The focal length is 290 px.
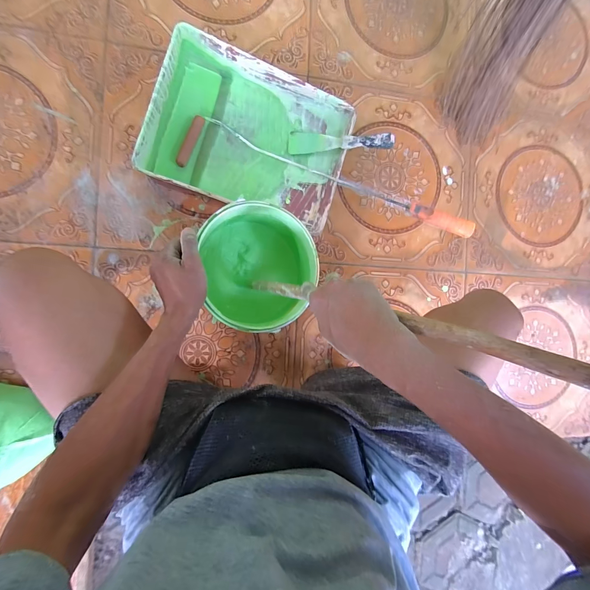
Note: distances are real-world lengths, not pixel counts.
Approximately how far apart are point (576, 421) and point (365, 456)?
749mm

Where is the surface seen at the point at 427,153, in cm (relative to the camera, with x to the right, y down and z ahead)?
(30.9, -33.0, 66.5)

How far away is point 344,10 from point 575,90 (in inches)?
25.11

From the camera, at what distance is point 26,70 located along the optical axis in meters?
0.532

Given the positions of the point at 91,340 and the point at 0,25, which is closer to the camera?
the point at 91,340

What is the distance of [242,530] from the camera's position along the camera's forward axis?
0.245 meters

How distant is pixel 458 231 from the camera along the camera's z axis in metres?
0.566

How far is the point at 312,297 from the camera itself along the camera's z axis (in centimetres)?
30.6

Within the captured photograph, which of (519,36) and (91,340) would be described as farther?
(519,36)

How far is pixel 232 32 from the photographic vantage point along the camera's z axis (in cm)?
59.9

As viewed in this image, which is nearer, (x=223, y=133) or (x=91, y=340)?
(x=91, y=340)

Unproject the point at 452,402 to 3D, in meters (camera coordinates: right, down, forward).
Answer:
(0.133, 0.090, 0.240)

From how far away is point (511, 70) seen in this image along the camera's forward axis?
1.978 ft

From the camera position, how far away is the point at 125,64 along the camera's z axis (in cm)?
56.4

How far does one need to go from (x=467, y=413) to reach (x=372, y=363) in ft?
0.276

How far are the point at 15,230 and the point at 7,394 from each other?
0.975ft

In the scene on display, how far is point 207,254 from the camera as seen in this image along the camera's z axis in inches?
19.32

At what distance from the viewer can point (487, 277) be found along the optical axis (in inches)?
27.16

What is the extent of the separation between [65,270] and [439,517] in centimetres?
91.9

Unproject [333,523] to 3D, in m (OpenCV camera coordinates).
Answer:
(0.034, 0.206, 0.257)

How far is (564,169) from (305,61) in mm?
705
